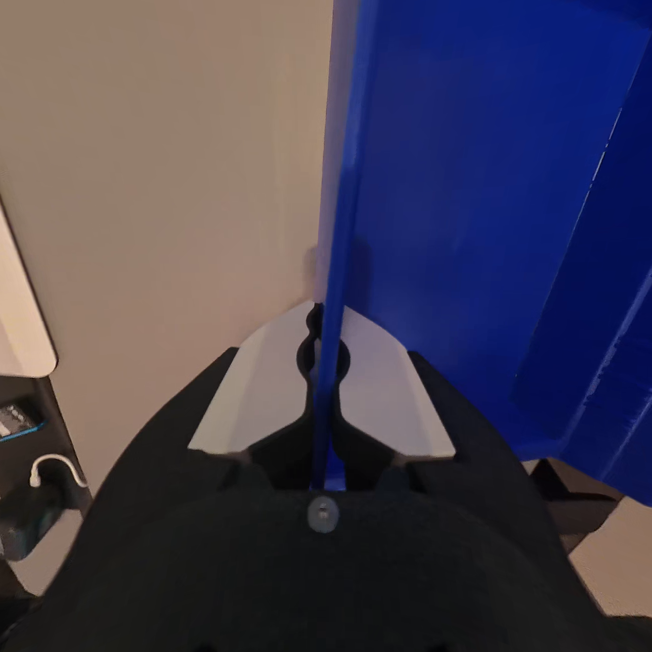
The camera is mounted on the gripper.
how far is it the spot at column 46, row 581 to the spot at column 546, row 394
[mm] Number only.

807

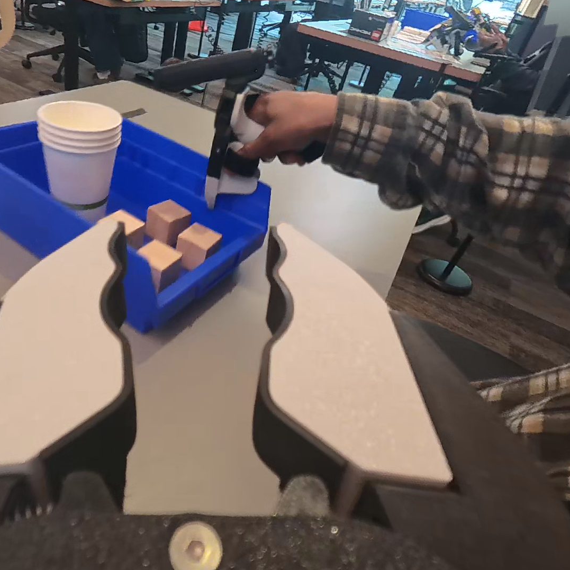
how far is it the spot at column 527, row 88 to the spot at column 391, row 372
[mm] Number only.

2343

